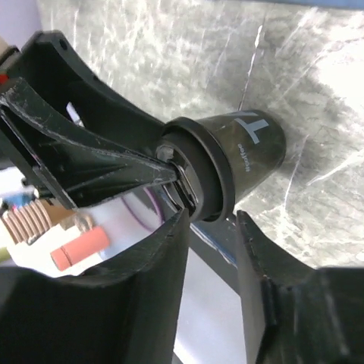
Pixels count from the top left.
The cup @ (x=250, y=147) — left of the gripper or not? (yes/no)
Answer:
No.
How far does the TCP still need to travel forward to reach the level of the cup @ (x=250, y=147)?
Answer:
I'd say 8.6 cm.
